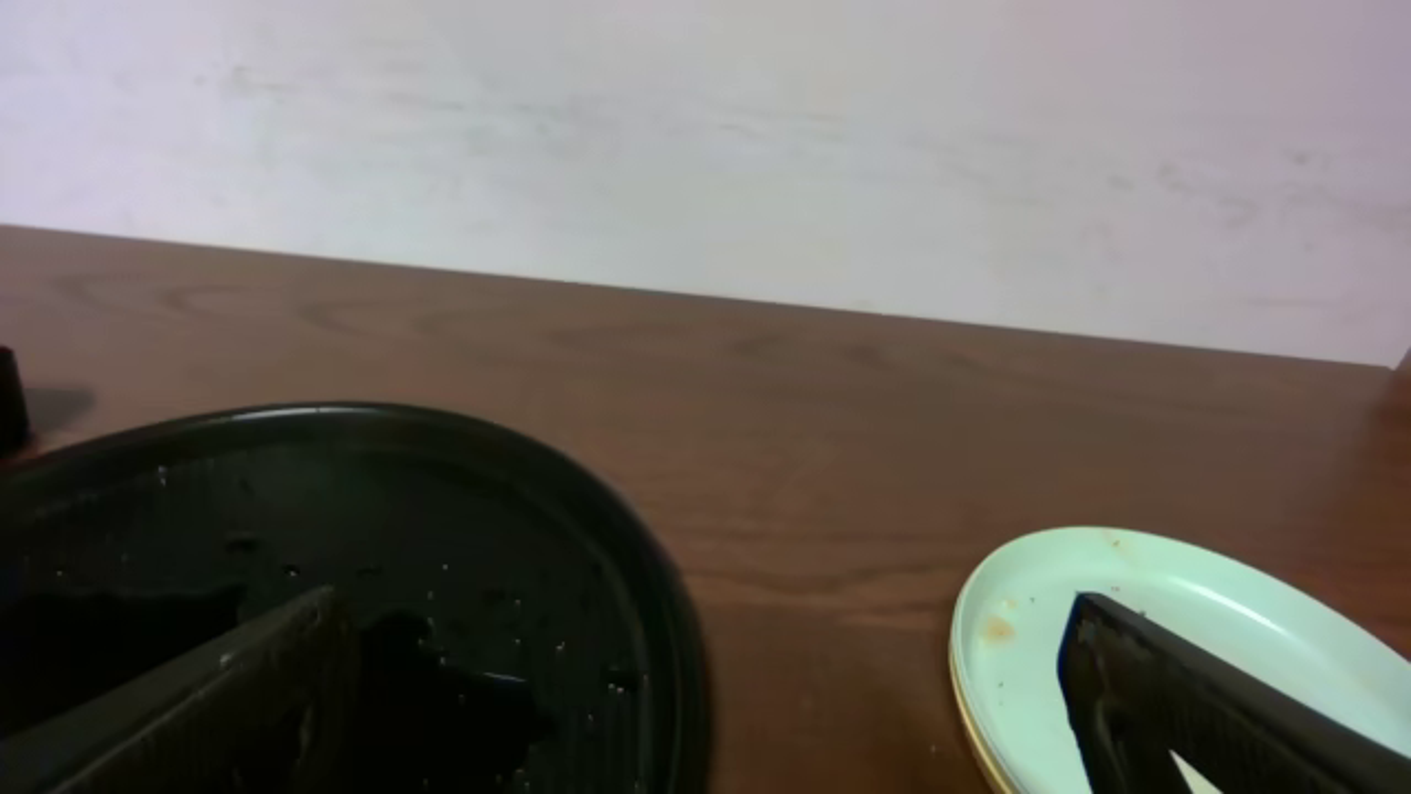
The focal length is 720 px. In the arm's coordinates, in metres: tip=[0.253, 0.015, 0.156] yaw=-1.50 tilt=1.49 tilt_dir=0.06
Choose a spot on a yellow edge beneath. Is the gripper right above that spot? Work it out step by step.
Yellow edge beneath: at (973, 733)
Going straight down, the gripper lands: below the picture
Gap right in the picture ≈ 0.102 m
Gap up in the picture ≈ 0.096 m
Picture right, in the arm's axes = (cos(yaw), sin(yaw)) = (cos(-1.50), sin(-1.50)) = (0.071, -0.997)
Picture up, in the arm's axes = (-sin(yaw), cos(yaw)) = (0.997, 0.071)
Move = gap right × picture right + gap up × picture up = 0.102 × (0.071, -0.997) + 0.096 × (0.997, 0.071) = (0.103, -0.095) m
New position = tip + move = (0.253, 0.015) + (0.103, -0.095) = (0.356, -0.080) m
Distance to move = √(0.103² + (-0.095)²) = 0.140 m
Lined up (within 0.02 m)? 0.140 ≥ 0.02, so no
